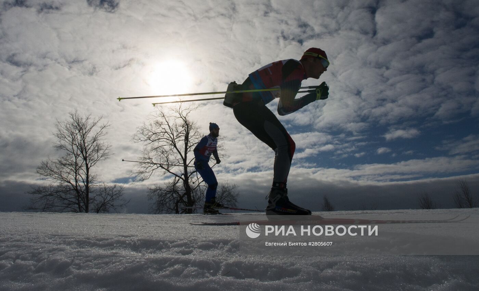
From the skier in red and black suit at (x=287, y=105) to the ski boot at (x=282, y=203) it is 2.5 feet.
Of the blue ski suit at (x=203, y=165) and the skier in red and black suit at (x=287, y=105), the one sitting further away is the blue ski suit.
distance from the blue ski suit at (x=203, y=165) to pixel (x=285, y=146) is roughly 8.8 feet
